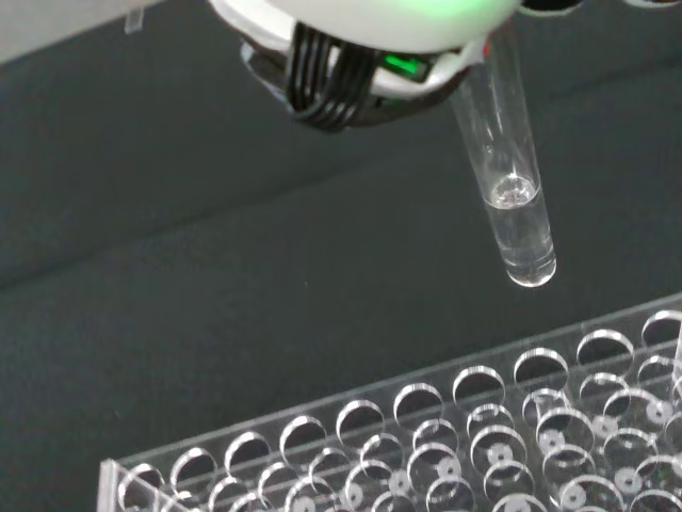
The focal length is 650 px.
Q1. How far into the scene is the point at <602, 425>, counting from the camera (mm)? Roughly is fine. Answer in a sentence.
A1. The camera is 293 millimetres from the point at <602, 425>.

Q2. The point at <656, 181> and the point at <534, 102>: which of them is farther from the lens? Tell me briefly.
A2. The point at <534, 102>, I'd say.

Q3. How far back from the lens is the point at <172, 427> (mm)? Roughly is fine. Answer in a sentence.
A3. I'd say 366 millimetres.

